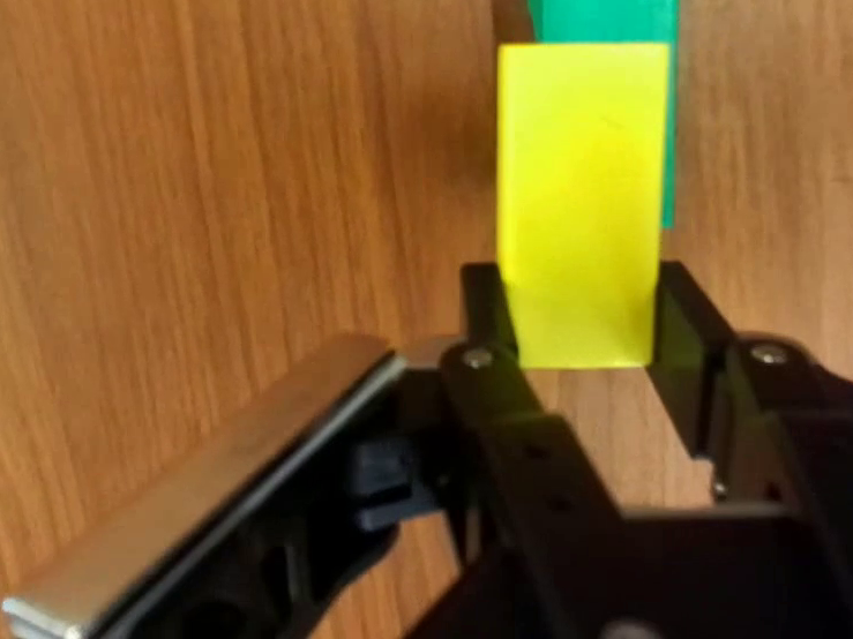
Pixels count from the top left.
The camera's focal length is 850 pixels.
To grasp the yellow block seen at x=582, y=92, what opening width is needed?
That'd be about 2.9 cm.
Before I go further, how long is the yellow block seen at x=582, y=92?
Best guess, 5.9 cm.
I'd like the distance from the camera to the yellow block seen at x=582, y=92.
Somewhere near 14.7 cm.
